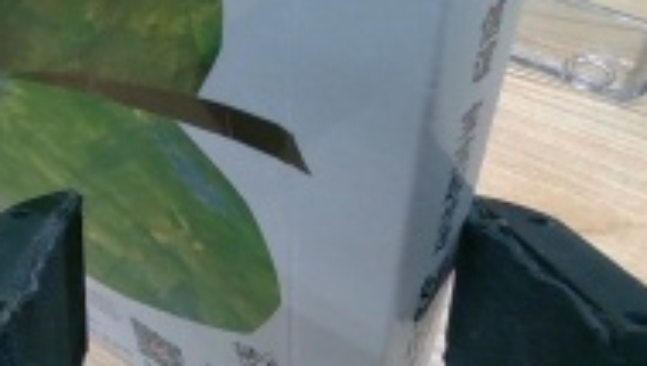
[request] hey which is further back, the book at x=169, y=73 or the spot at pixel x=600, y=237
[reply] The spot at pixel x=600, y=237 lies farther out.
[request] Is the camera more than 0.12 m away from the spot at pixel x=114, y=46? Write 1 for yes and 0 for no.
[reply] 0
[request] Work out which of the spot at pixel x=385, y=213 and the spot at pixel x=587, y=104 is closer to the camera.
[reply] Going with the spot at pixel x=385, y=213.
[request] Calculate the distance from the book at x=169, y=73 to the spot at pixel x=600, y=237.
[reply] Straight line: 0.152 m.
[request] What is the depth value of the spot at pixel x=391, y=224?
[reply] Looks like 0.077 m.
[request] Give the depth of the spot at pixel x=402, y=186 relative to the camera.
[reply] That's 0.074 m.
